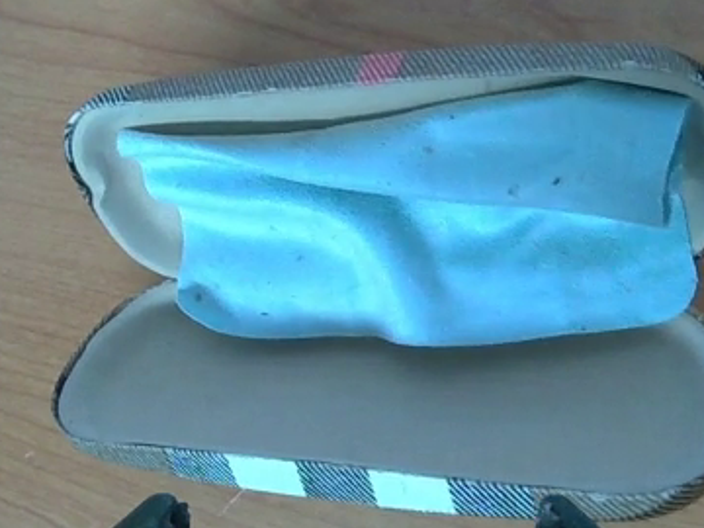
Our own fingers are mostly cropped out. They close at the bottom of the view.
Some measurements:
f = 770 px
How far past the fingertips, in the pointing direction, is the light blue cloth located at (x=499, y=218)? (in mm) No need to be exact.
Something like 96 mm.
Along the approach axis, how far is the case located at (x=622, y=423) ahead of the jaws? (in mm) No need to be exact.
50 mm along the approach axis.
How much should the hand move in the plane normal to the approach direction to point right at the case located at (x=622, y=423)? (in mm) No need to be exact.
It's 52 mm right and 25 mm down in the gripper's frame.
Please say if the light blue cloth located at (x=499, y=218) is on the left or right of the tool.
Looks like right.
